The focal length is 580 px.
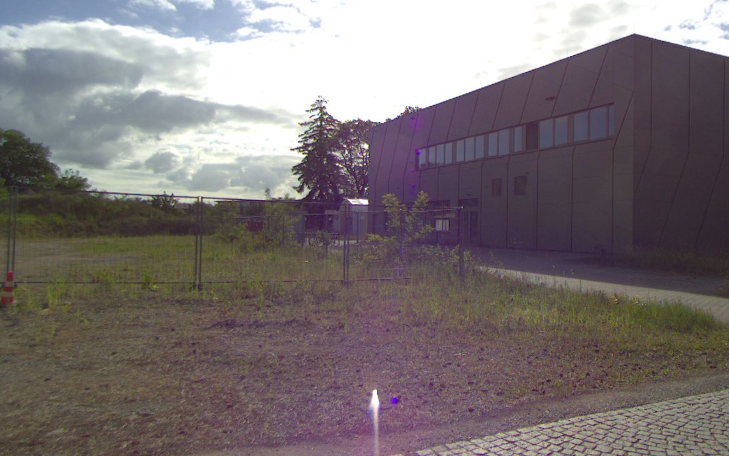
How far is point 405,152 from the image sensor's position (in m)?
46.0

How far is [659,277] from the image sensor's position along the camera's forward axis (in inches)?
599

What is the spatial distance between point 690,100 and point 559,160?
6905 millimetres

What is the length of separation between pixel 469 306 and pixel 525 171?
24.6 meters

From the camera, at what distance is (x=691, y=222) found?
27878 millimetres

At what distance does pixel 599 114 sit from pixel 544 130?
375 centimetres

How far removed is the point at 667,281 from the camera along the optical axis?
14.2 meters

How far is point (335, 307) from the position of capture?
988cm

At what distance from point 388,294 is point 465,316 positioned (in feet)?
8.03

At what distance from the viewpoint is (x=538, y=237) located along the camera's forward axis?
1241 inches

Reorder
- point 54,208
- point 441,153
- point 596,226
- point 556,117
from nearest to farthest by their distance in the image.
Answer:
1. point 596,226
2. point 556,117
3. point 441,153
4. point 54,208

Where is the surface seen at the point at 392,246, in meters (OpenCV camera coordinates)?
(0.93, 0.56, 18.46)

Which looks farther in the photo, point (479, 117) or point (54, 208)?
point (54, 208)

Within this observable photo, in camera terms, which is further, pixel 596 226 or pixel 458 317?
pixel 596 226

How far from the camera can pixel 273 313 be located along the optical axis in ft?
28.8

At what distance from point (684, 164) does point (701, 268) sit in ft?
37.6

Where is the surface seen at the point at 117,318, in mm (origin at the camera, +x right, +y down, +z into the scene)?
(-3400, 1209, 8299)

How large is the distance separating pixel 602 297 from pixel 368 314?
450cm

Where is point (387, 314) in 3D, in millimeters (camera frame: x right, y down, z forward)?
(369, 1309, 9093)

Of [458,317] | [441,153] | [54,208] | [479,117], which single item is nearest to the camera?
[458,317]

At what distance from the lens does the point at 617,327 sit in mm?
7855

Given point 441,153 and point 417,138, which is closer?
point 441,153

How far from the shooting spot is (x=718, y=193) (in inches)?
1122
